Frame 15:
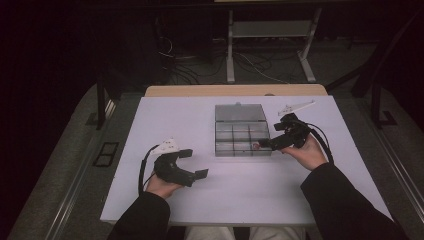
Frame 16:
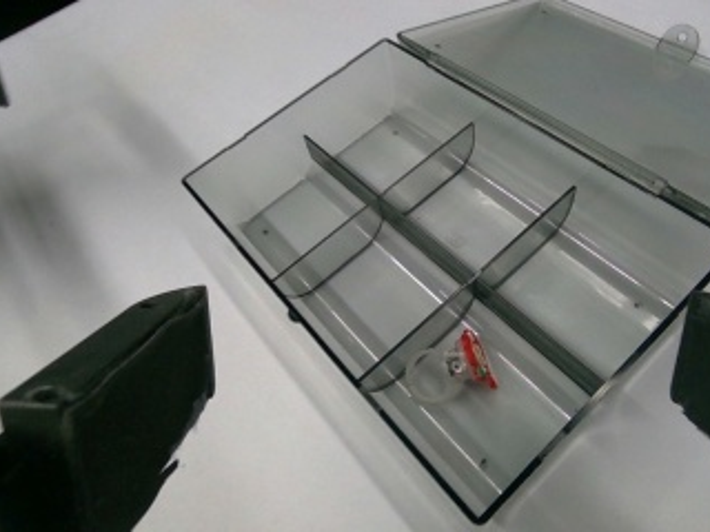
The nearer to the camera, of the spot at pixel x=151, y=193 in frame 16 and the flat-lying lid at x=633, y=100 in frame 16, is the flat-lying lid at x=633, y=100 in frame 16.
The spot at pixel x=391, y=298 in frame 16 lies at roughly 8.4 inches from the camera.
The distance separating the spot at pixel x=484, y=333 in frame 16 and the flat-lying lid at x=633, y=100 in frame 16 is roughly 6.0 inches.
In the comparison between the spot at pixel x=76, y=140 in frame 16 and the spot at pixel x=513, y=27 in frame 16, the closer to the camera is the spot at pixel x=513, y=27 in frame 16.
